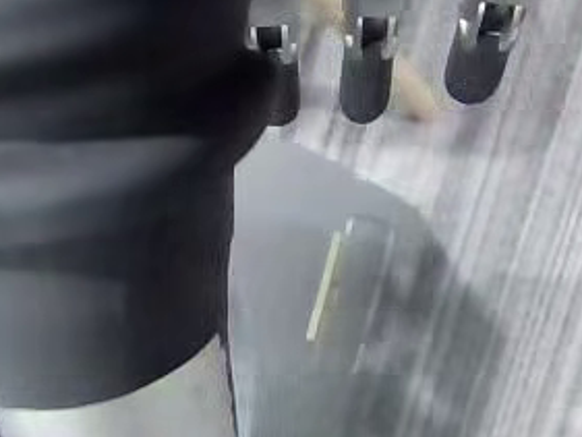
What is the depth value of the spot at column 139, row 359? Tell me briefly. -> The spot at column 139, row 359 appears at a camera distance of 5 cm.
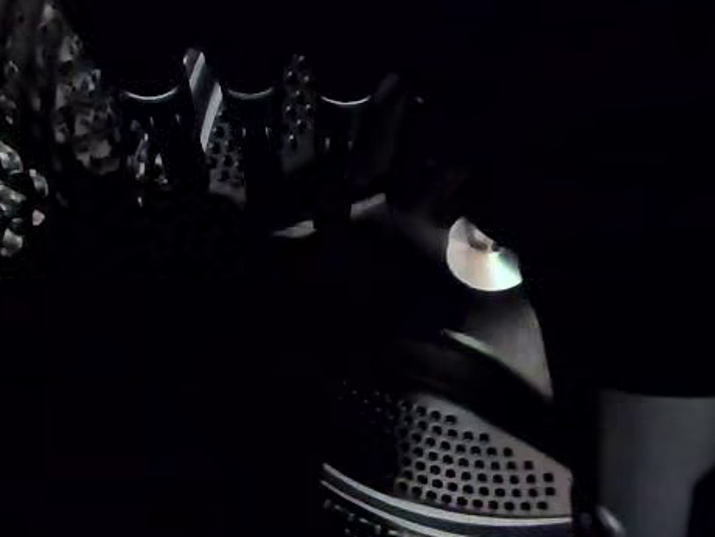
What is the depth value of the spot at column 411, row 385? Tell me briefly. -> The spot at column 411, row 385 appears at a camera distance of 46 cm.
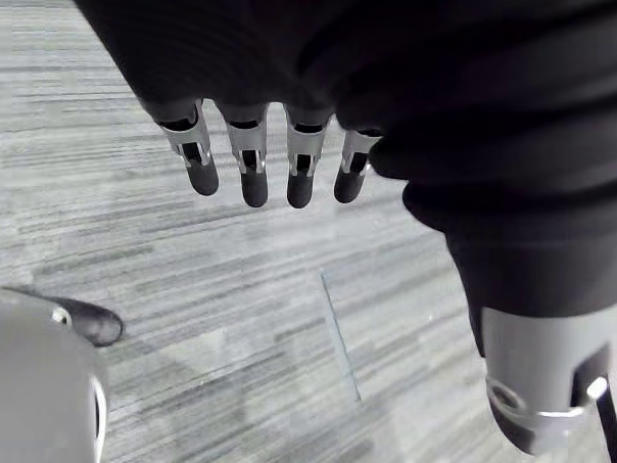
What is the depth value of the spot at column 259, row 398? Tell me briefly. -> The spot at column 259, row 398 appears at a camera distance of 56 cm.
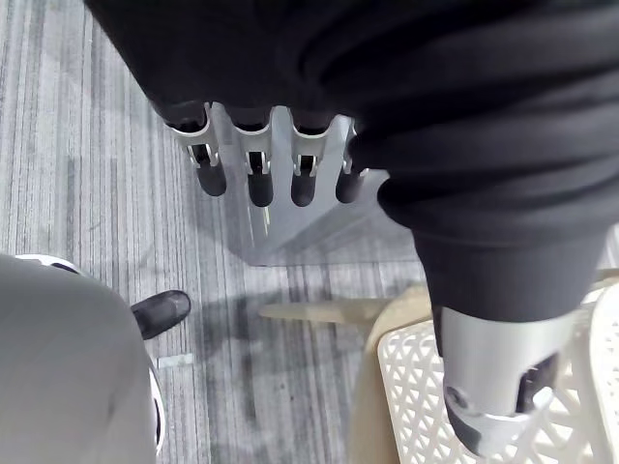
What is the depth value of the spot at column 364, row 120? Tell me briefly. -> The spot at column 364, row 120 appears at a camera distance of 6 cm.
